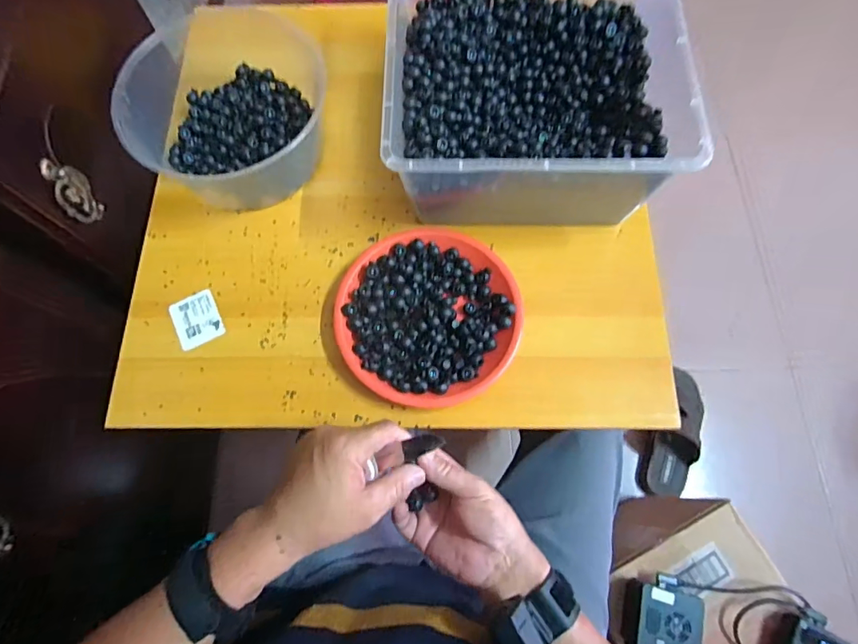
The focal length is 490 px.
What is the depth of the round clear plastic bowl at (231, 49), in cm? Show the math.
Endpoints: (109, 108), (323, 108)
True size ≈ 26.1 cm
Size in pixels = 323 − 109 = 214 px
Distance from the camera = focal length × true size ÷ size in pixels = 490 × 26.1 ÷ 214 = 59.8 cm
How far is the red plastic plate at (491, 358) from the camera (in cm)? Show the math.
Endpoints: (332, 317), (523, 317)
True size ≈ 21.1 cm
Size in pixels = 523 − 332 = 191 px
Distance from the camera = focal length × true size ÷ size in pixels = 490 × 21.1 ÷ 191 = 54.1 cm
